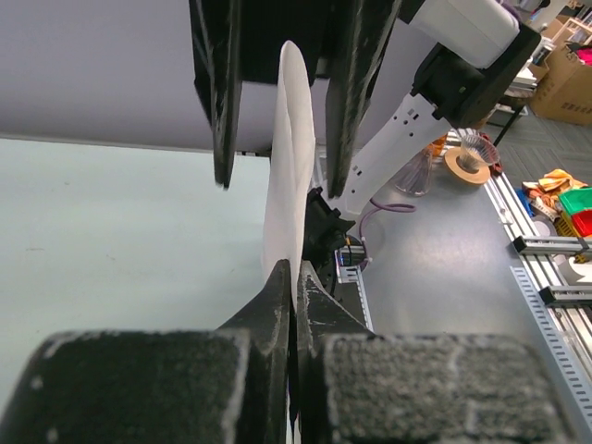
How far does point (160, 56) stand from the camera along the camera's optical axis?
65.8cm

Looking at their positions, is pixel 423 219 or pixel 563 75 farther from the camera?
pixel 563 75

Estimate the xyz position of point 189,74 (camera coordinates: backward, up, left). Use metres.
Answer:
(-0.690, 0.288, 0.211)

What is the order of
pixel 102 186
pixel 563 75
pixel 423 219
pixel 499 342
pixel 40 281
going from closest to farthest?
pixel 499 342, pixel 40 281, pixel 102 186, pixel 423 219, pixel 563 75

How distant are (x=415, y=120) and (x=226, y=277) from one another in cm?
38.1

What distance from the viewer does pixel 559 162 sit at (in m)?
2.548

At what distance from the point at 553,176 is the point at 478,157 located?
153.7 cm

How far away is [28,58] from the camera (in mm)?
635

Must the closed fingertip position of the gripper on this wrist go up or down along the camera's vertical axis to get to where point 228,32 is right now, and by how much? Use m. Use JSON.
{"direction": "up", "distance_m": 0.087}

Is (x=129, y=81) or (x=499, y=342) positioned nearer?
(x=499, y=342)

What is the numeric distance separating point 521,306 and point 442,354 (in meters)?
0.796

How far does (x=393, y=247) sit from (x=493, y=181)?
39.2 cm

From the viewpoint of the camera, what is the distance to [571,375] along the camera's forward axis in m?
0.629

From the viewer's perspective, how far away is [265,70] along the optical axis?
0.186 metres

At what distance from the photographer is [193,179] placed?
28.29 inches

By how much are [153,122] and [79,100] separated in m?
0.139

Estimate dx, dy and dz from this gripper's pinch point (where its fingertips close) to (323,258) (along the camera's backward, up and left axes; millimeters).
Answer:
(-475, -41, -43)

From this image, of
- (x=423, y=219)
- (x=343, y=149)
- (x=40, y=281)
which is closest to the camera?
(x=343, y=149)

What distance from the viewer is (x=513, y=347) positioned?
3.4 centimetres

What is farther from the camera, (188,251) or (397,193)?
(397,193)

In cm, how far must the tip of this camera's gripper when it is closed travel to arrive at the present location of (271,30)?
11.3

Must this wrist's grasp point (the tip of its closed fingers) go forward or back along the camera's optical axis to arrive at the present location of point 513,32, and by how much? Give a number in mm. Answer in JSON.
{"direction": "forward", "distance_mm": 217}

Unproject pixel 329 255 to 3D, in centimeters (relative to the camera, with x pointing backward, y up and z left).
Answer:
(-62.5, -5.3, -5.3)

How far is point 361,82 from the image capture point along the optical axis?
0.134 meters

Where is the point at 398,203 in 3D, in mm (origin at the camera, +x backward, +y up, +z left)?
(-792, 48, -217)

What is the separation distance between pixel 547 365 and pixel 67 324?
0.786 metres

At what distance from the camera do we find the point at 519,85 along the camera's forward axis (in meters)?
1.235
